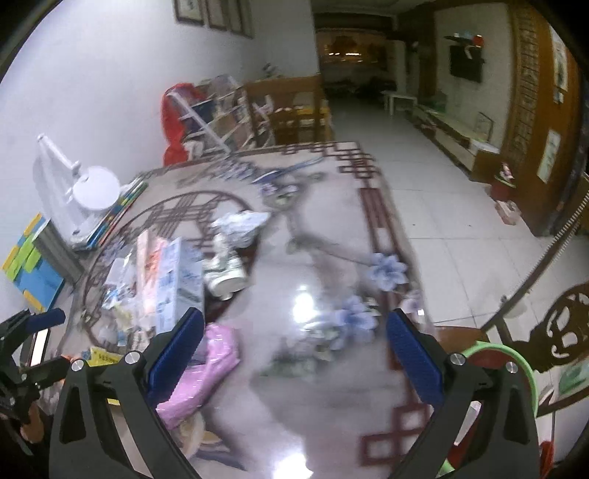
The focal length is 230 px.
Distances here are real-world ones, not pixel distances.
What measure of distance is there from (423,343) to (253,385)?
0.20 meters

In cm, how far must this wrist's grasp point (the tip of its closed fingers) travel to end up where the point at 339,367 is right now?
13.6

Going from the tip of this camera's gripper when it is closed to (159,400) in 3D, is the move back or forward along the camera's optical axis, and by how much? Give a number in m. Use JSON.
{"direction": "back", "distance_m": 0.073}

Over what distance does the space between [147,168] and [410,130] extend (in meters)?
3.40

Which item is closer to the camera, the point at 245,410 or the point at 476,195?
the point at 245,410

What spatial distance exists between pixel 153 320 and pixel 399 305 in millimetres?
311

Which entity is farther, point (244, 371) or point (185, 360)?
point (244, 371)

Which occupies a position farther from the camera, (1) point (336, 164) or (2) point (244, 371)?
(1) point (336, 164)

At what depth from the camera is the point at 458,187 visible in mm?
1673

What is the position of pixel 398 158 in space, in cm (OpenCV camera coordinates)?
(112.0, -96.8, 211.7)

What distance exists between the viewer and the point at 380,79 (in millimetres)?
3666

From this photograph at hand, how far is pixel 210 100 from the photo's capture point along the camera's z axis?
102.5 cm

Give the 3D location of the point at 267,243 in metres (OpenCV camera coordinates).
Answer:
(-0.043, -0.009, 0.363)

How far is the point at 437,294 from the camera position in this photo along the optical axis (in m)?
1.02

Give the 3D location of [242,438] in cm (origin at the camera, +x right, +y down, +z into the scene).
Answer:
(-5.5, 19.8, 16.9)

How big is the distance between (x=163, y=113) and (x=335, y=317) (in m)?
1.20

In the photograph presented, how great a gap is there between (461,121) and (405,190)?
1.83 metres

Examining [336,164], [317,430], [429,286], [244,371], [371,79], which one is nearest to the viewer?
[317,430]

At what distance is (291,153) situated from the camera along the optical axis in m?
0.60

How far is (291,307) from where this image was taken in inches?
10.96

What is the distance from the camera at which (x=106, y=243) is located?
0.44 metres

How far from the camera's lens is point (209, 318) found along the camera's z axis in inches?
10.93

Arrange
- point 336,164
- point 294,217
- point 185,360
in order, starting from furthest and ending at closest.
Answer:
point 336,164 > point 294,217 > point 185,360

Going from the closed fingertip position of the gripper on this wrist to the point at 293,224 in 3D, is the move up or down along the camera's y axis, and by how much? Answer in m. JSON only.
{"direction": "up", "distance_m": 0.076}

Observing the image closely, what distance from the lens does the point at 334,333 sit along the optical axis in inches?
9.72

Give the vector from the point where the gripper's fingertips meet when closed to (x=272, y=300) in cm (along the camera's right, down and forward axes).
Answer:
(-3.0, 3.1, 15.9)

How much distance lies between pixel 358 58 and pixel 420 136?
285.1 cm
